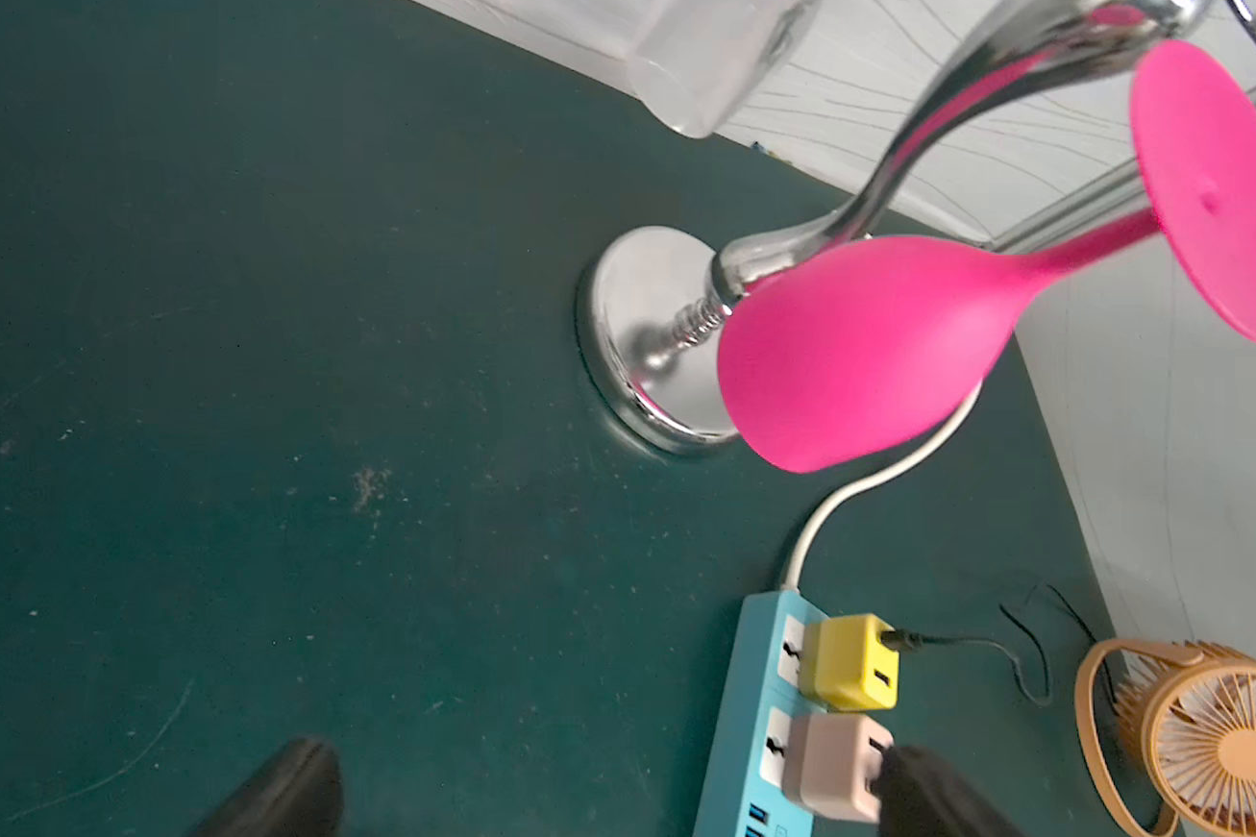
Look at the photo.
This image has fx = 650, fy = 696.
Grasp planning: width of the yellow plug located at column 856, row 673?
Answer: 51mm
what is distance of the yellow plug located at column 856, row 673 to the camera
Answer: 336mm
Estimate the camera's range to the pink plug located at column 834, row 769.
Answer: 316mm
